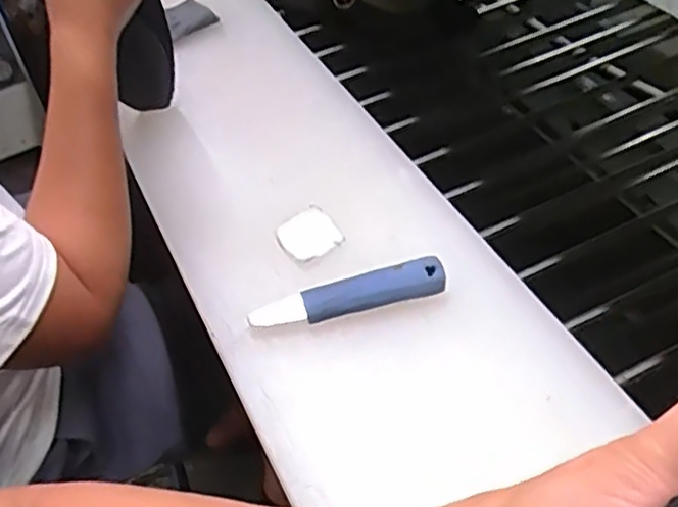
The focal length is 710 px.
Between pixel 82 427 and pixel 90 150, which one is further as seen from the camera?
pixel 82 427

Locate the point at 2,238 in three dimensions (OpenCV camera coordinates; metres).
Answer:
(-0.223, -0.010, 0.470)

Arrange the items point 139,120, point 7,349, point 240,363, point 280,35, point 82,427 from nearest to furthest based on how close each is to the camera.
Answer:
point 7,349
point 240,363
point 82,427
point 139,120
point 280,35

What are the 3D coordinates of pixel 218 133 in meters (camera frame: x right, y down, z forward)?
(-0.127, -0.126, 0.747)

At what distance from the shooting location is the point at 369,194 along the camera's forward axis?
2.309 ft

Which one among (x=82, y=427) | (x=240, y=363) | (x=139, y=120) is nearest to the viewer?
(x=240, y=363)

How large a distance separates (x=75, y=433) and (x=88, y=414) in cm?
2.1

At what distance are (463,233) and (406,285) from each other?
7.0 cm

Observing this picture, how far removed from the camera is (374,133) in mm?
776

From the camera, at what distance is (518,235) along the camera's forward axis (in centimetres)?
70.7

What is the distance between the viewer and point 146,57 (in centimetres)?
69.9

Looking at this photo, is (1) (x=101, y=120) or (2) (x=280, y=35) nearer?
(1) (x=101, y=120)

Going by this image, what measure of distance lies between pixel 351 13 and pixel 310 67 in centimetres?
15.2

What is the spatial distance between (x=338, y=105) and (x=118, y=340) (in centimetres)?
32.7

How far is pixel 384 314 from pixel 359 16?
1.676 ft

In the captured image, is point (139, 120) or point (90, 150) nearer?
point (90, 150)

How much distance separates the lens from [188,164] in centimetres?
74.9

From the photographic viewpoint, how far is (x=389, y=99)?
870mm

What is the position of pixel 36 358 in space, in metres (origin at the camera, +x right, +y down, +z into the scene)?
(-0.231, 0.080, 0.539)

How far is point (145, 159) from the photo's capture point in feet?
2.514

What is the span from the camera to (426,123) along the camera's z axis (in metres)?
0.841

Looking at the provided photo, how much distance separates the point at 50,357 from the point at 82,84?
0.720ft

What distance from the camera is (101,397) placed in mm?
686
